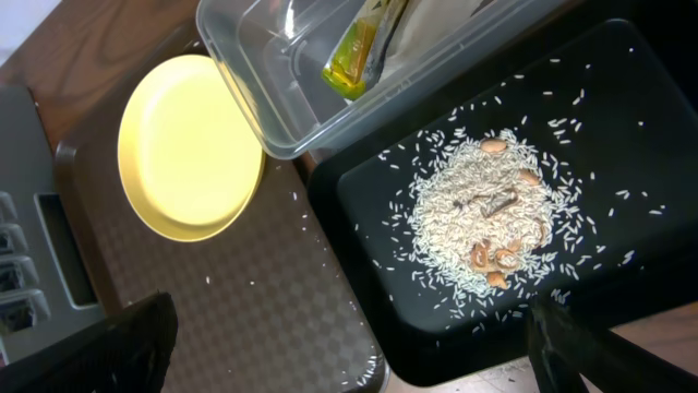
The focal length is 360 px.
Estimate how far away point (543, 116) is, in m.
0.256
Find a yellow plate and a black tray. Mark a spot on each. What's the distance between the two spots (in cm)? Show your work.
Yellow plate: pixel (190, 149), depth ≈ 37.2 cm
Black tray: pixel (638, 82), depth ≈ 23.5 cm
Offset in the image plane ≈ 36.1 cm
Depth offset = 37.2 − 23.5 = 13.7 cm
Total distance = √(offset in the image plane² + depth offset²) = √(36.1² + 13.7²) = 38.6 cm
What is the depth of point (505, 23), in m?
0.205
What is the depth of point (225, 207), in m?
0.358
